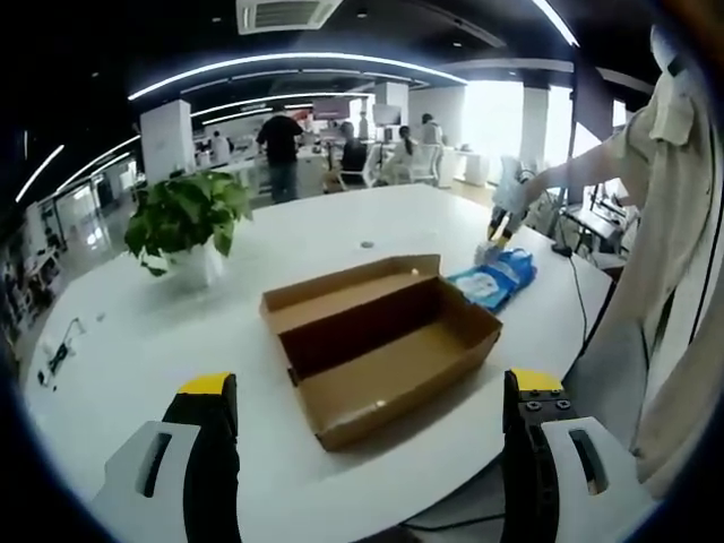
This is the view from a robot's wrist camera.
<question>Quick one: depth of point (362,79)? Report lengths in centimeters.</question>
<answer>479.1 centimeters</answer>
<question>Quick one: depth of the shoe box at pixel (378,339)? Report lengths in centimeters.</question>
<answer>39.9 centimeters</answer>
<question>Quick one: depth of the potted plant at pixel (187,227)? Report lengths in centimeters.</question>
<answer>39.4 centimeters</answer>
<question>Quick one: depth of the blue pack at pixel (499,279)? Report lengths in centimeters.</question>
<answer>49.7 centimeters</answer>
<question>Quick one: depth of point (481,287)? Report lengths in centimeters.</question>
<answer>46.9 centimeters</answer>
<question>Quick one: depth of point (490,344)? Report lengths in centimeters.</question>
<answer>31.5 centimeters</answer>
